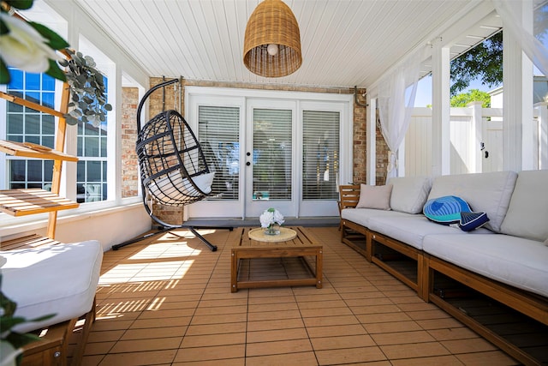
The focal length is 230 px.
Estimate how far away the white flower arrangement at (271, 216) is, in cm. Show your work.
Edges: (259, 218), (284, 218)
True size ≈ 21.3 cm
Apparent size = 284 − 259 = 25 px
Depth = focal length × true size ÷ apparent size = 230 × 21.3 ÷ 25 = 196.0 cm
